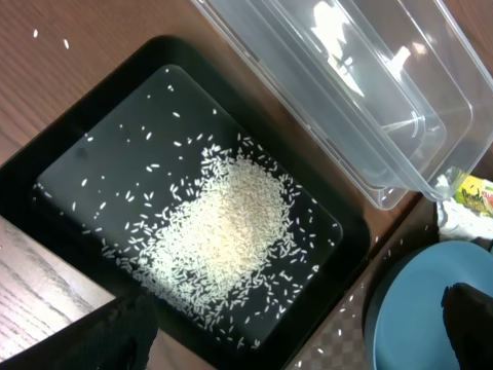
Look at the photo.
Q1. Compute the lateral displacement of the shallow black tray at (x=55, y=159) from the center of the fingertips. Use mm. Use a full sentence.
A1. The lateral move that lines the hand up with the shallow black tray at (x=55, y=159) is 196 mm left.

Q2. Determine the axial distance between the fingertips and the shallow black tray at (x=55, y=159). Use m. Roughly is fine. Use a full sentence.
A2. The shallow black tray at (x=55, y=159) lies ahead of the gripper tips, along the gripper axis, by 0.18 m.

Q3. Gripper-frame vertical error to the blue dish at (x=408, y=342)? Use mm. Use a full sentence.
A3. The up/down offset of the blue dish at (x=408, y=342) from the tool axis, in the end effector's frame, is 266 mm down.

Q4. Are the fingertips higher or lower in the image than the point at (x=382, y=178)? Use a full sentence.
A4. In the image, the fingertips appear lower than the point at (x=382, y=178).

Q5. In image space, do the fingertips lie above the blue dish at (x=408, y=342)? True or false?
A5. True.

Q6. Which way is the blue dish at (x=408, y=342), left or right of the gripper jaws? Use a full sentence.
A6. Relative to the gripper, the blue dish at (x=408, y=342) is on the right.

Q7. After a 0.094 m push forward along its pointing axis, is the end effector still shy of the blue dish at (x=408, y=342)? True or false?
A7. true

